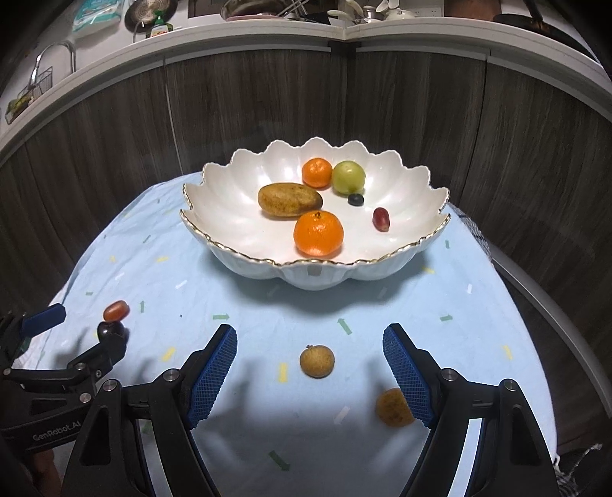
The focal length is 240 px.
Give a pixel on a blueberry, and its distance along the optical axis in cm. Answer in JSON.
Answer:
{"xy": [355, 199], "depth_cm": 29.6}

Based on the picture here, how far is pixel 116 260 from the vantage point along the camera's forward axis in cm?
23.4

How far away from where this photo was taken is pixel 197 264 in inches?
9.19

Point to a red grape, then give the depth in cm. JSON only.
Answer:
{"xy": [381, 218], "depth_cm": 25.6}

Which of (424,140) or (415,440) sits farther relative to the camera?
(424,140)

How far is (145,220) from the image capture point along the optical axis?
29.8 centimetres

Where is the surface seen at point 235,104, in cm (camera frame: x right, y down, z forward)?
(-16.7, -35.5, 42.4)

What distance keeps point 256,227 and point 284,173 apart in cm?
12.0

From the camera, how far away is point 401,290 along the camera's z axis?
20.5 centimetres

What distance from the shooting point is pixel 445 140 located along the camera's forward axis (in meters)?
0.34

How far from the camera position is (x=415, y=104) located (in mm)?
357

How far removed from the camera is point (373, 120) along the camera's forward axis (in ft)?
1.57

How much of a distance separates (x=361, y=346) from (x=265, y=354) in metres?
0.07

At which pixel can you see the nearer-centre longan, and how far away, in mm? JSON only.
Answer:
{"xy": [317, 360], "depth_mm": 144}

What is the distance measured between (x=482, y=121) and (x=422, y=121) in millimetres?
135

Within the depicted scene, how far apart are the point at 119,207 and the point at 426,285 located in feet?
2.06

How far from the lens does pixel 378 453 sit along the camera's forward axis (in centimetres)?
10.5

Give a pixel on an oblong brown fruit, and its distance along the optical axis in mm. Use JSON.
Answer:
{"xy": [289, 199], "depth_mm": 258}

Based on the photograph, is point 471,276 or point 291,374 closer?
point 291,374

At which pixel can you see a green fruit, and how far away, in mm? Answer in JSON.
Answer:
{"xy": [348, 177], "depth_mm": 296}

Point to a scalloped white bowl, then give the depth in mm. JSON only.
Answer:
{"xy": [229, 213], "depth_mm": 272}

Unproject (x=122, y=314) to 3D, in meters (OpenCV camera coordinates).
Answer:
(-0.184, 0.051, 0.174)

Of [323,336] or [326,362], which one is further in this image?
[323,336]
